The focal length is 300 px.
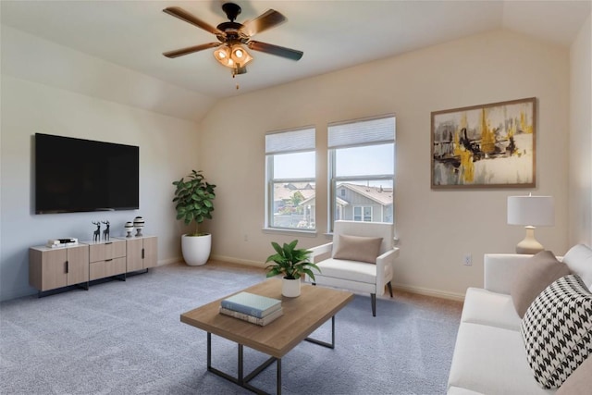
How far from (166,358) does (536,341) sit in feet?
7.35

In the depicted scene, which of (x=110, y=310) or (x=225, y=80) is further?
(x=225, y=80)

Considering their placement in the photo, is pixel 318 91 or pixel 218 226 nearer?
pixel 318 91

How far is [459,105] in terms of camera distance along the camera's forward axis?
3418 millimetres

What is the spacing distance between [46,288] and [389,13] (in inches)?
183

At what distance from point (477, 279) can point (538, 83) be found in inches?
83.3

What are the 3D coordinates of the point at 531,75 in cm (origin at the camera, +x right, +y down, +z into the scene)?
(239, -124, 306)

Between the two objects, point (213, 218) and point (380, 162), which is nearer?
point (380, 162)

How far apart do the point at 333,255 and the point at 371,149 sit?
153cm

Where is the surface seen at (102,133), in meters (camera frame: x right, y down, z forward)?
(-2.80, -0.92, 4.35)

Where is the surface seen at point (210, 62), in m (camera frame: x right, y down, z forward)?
(-1.13, -1.78, 3.98)

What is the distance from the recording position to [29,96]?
3.64 meters

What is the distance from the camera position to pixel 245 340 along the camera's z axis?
63.6 inches

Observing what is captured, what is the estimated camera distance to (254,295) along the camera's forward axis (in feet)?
6.75

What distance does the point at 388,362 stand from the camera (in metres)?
2.16

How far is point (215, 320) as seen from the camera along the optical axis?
1.83 m

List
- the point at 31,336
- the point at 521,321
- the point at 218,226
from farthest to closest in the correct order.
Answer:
1. the point at 218,226
2. the point at 31,336
3. the point at 521,321

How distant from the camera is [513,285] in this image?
2.01 meters

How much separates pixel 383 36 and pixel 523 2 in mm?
1227

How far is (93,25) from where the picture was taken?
121 inches

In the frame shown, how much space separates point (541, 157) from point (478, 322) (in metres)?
2.13

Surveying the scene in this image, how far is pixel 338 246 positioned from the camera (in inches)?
143

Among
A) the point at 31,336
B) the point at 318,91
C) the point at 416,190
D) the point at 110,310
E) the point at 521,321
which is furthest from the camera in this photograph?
the point at 318,91
